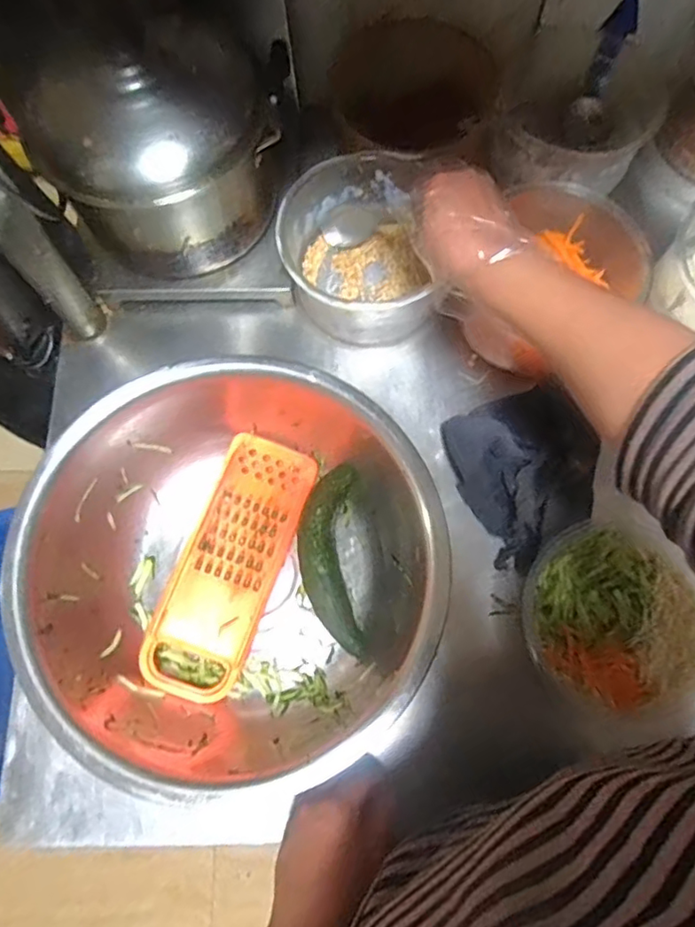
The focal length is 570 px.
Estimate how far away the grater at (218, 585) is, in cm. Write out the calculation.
Edge pixels: (282, 444), (175, 697)
Physical size ≈ 25.1 cm
Size in pixels = sqrt((282 - 175)^2 + (697 - 444)^2) = 275 px
Distance = focal length * physical size / size in pixels = 570 * 25.1 / 275 = 52.0 cm
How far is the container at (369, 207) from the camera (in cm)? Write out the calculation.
Edge pixels: (361, 152), (361, 347)
Physical size ≈ 20.0 cm
Size in pixels = 347 - 152 = 195 px
Distance = focal length * physical size / size in pixels = 570 * 20.0 / 195 = 58.5 cm
